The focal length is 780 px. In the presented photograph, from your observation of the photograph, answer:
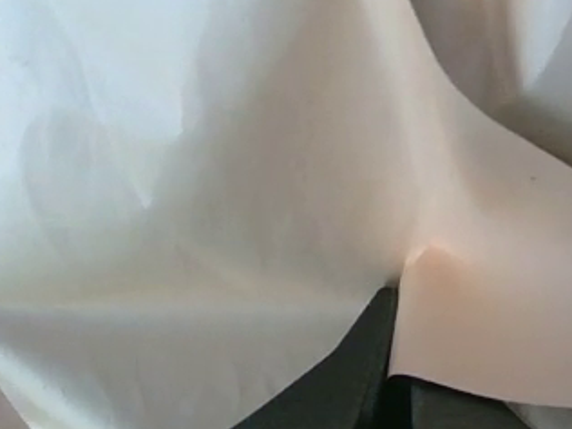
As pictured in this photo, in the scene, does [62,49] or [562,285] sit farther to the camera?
[62,49]

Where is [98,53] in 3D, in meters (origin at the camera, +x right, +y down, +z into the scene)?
(-0.039, -0.035, 0.178)

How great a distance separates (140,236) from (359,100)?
64mm

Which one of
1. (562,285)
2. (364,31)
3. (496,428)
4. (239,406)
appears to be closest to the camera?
(496,428)

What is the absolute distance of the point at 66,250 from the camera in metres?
0.198

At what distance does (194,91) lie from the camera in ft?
0.537

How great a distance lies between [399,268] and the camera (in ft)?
0.491

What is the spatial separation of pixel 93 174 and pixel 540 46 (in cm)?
10.7

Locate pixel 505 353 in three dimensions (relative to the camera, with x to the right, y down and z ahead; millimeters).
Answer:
(35, 22, 121)

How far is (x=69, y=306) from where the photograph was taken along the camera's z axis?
20.7 cm

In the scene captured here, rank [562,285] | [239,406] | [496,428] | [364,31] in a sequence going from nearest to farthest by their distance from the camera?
1. [496,428]
2. [562,285]
3. [364,31]
4. [239,406]

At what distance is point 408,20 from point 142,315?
99mm

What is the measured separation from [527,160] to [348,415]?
0.058m

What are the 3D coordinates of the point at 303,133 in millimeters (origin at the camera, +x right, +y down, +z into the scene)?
(4, -16, 157)

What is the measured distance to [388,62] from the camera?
143 millimetres

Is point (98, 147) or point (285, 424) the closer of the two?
point (285, 424)

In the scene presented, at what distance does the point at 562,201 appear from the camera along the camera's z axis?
0.393ft

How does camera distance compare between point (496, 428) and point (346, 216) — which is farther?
point (346, 216)

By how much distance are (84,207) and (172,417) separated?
53 mm

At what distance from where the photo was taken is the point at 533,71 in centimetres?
12.3

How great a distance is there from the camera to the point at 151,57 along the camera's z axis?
0.169 metres

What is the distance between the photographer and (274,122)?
0.159m

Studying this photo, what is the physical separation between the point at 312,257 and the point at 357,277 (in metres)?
0.011
